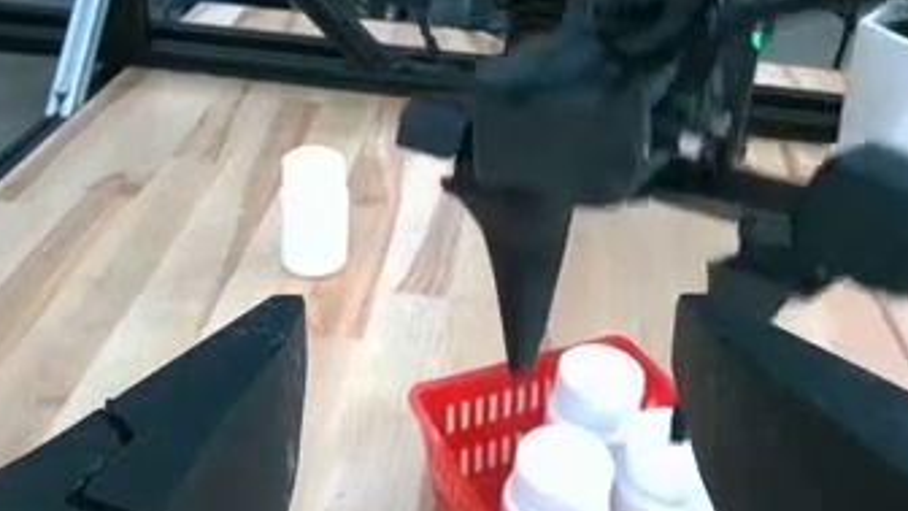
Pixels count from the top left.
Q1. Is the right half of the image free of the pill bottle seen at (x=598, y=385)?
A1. no

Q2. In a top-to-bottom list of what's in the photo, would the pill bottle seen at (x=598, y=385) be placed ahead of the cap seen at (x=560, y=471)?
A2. yes

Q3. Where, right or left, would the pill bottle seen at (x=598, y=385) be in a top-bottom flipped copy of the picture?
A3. right

